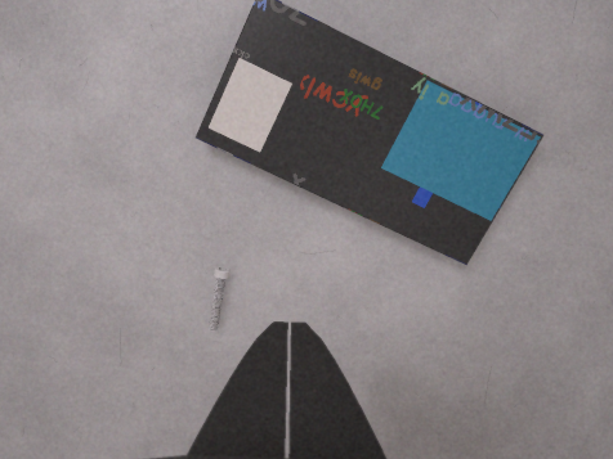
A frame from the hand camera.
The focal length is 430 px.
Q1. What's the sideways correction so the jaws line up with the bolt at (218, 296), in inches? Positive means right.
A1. -1.8

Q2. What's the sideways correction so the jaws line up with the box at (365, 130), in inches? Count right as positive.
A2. 1.6

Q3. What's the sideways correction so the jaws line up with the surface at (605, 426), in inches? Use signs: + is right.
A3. 8.4

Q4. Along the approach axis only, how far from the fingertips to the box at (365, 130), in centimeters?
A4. 11.9

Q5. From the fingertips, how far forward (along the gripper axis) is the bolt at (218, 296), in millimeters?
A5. 129

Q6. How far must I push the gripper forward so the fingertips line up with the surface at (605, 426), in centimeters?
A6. 13.8

